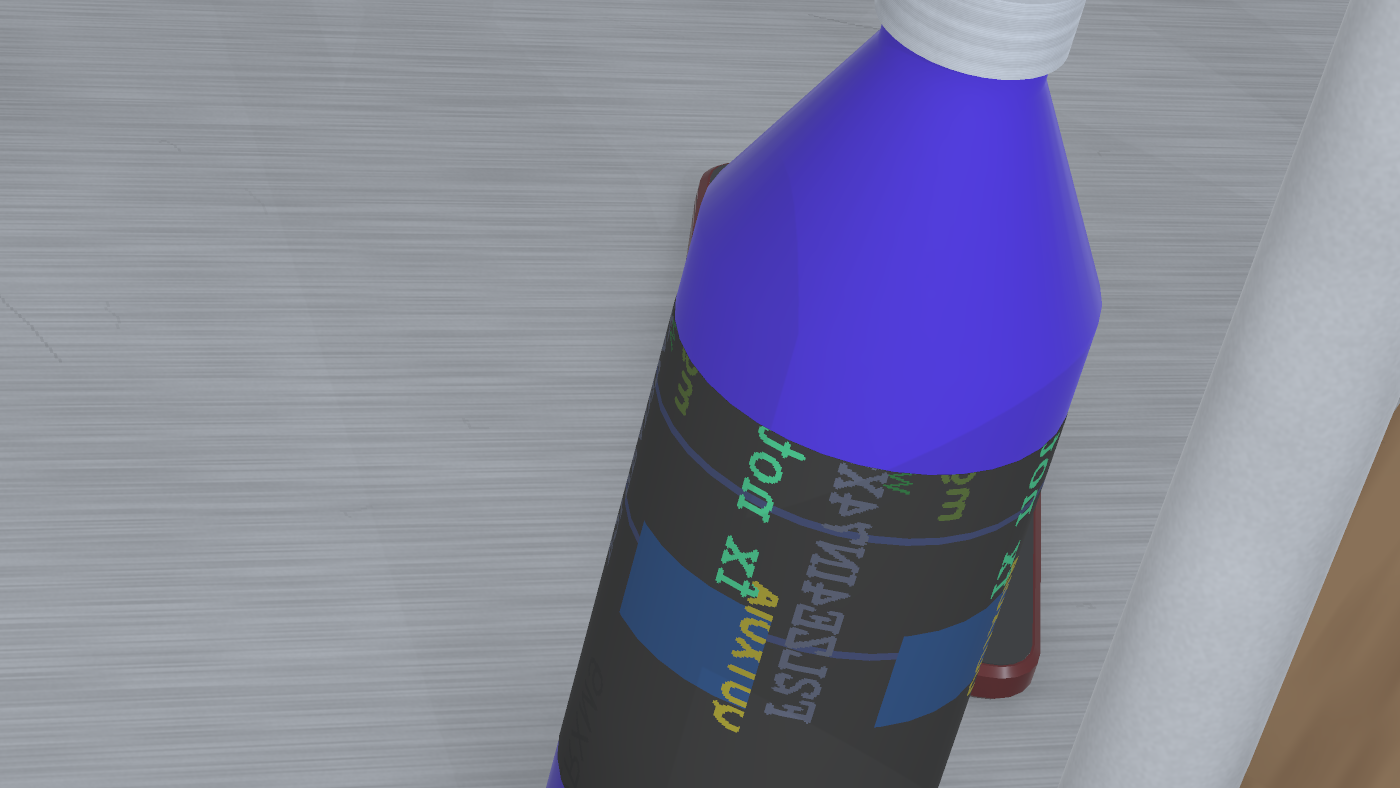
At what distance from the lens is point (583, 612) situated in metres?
0.697

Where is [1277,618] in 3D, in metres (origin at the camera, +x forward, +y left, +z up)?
(0.399, -0.061, -0.024)

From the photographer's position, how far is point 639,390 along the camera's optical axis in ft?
2.488

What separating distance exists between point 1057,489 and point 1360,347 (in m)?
0.386

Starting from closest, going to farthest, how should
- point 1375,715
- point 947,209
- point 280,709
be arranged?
point 1375,715
point 947,209
point 280,709

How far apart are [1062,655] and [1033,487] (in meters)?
0.137

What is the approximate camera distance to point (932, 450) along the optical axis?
56.5cm

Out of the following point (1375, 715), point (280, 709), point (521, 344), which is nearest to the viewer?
point (1375, 715)

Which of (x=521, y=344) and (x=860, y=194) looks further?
(x=521, y=344)

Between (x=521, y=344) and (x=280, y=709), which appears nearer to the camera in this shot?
(x=280, y=709)

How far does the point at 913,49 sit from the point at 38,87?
305 millimetres

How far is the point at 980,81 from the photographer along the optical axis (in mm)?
549

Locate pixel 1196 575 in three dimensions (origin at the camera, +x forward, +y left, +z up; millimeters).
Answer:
(398, -53, -19)

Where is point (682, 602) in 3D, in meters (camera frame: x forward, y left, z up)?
(0.593, 0.003, -0.033)

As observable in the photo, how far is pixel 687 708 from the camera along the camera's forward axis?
0.601 m

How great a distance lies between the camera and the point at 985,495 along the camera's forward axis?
57.6 centimetres

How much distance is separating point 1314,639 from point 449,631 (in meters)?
0.271

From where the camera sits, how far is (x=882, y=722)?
0.599 metres

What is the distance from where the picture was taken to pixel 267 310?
29.61 inches

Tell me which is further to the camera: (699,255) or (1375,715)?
(699,255)

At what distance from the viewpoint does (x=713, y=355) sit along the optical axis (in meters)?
0.572

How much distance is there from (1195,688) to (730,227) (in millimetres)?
181

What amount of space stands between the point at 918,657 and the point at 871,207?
80 millimetres
